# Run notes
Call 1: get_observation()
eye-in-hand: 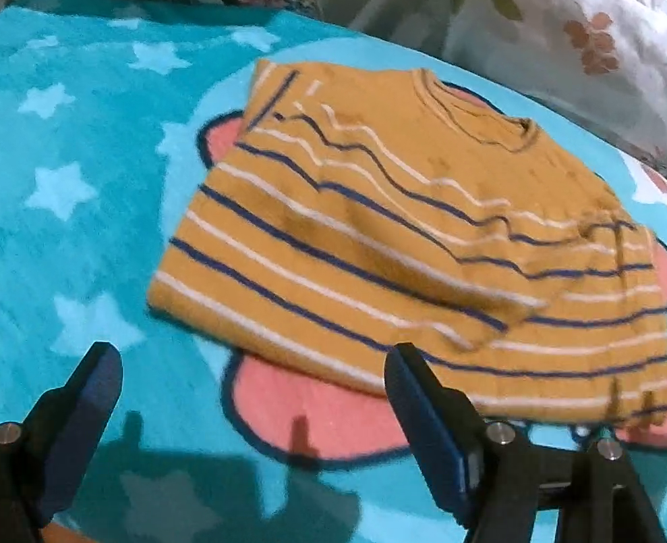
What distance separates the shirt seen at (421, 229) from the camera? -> 25.1 centimetres.
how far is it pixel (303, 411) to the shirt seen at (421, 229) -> 12.7 centimetres.
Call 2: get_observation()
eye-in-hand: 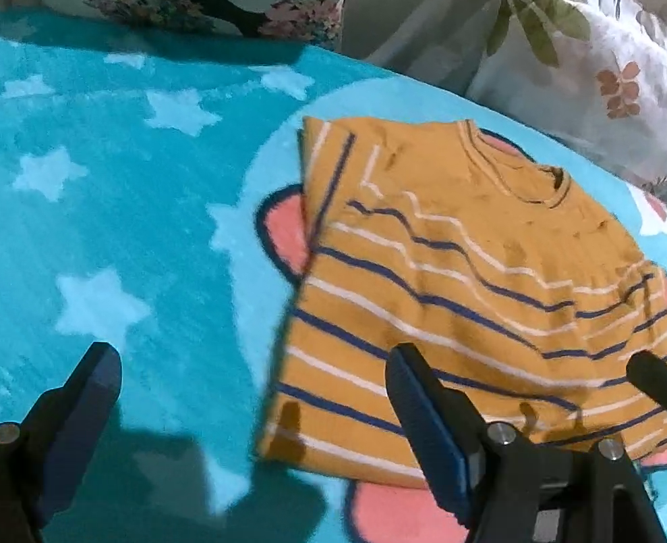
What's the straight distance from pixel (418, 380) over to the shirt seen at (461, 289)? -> 14.3 centimetres.
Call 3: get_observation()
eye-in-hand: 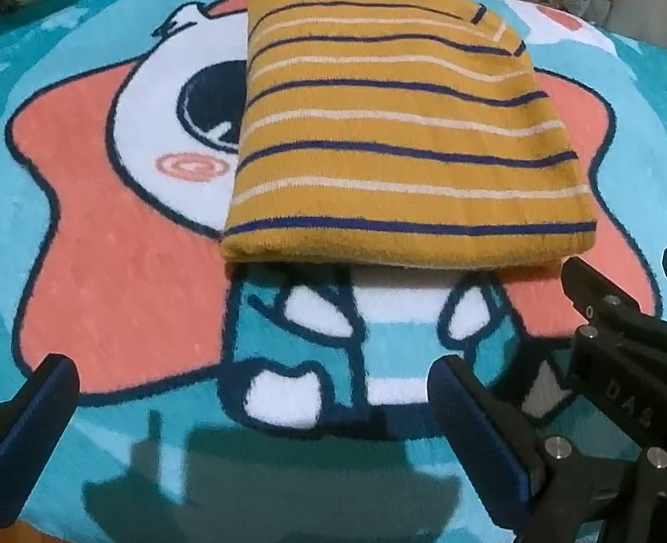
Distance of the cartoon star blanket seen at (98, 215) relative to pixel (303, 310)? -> 13.9 centimetres.
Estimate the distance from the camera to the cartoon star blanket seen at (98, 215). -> 22.3 centimetres.
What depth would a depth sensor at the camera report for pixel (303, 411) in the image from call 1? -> 22.1 centimetres.
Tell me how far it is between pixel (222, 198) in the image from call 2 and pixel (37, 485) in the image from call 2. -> 23.0 centimetres.
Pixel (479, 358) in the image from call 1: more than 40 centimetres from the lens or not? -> No.
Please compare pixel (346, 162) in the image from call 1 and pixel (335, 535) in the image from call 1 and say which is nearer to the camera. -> Pixel (335, 535) in the image from call 1.
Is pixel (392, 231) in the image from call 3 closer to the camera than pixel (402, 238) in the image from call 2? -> Yes.
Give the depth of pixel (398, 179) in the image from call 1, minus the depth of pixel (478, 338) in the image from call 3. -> 5.1 centimetres.
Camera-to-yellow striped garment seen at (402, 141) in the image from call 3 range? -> 20.1 centimetres.
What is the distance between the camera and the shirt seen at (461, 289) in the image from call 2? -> 23.3 centimetres.
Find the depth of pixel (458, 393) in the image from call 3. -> 10.2 centimetres.
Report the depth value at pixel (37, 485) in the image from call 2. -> 5.5 centimetres.
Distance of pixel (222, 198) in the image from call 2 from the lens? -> 26.6 centimetres.
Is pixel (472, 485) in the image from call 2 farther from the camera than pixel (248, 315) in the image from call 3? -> No.
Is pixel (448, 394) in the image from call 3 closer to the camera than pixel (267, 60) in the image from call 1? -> Yes.
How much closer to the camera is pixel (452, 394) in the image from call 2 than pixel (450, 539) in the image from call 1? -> 10.8 centimetres.
